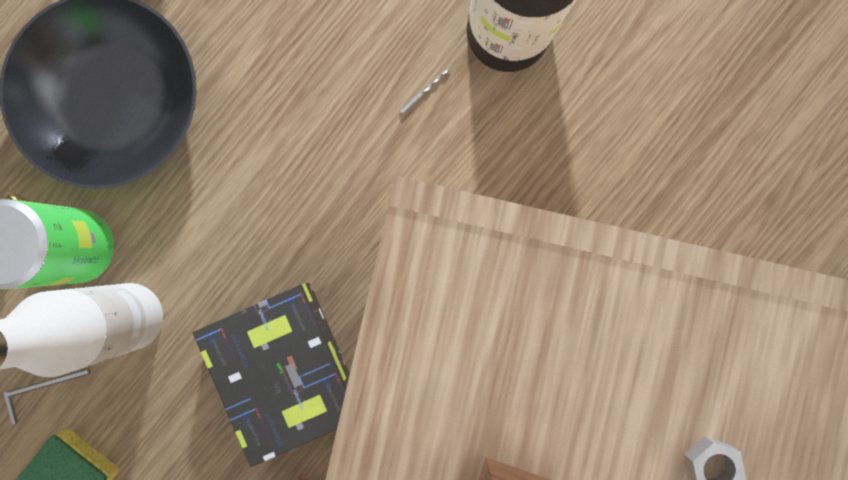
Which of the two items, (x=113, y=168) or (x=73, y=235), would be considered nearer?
(x=73, y=235)

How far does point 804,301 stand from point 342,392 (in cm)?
38.6

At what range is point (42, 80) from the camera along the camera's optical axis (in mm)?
632

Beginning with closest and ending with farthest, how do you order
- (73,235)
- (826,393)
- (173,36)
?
(826,393) < (73,235) < (173,36)

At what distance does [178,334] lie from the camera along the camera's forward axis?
0.643m

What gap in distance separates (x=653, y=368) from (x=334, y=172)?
1.334 ft

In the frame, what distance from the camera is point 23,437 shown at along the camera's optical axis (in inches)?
25.25

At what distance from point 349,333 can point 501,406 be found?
1.183 ft

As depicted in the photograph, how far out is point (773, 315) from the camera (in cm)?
29.7

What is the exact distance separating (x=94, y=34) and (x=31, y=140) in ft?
0.355

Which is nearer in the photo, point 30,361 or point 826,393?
point 826,393

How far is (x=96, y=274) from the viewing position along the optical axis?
631mm

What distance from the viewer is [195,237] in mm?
645

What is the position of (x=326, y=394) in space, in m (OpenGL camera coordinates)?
(-0.081, -0.128, -0.595)

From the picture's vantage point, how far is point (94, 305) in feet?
1.721

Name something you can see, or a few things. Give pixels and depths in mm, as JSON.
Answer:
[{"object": "can", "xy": [51, 245], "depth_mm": 532}, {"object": "nut", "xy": [709, 450], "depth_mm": 286}]

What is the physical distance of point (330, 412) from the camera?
0.594 metres

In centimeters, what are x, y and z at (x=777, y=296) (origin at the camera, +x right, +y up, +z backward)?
(14.6, -2.3, -29.7)
